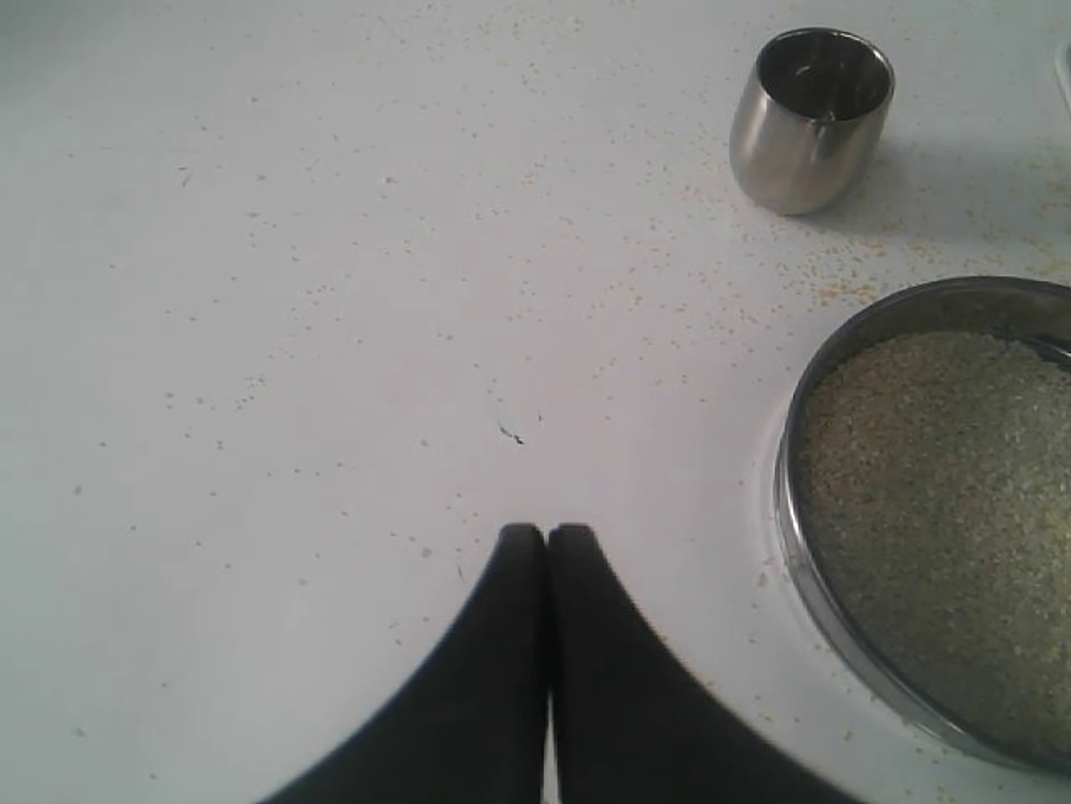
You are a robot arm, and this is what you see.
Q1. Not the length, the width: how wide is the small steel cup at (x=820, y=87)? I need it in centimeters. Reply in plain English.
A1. The estimated width of the small steel cup at (x=820, y=87) is 7.0 cm.

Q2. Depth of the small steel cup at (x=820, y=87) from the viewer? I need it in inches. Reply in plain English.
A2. From where the picture was taken, the small steel cup at (x=820, y=87) is about 17.4 in away.

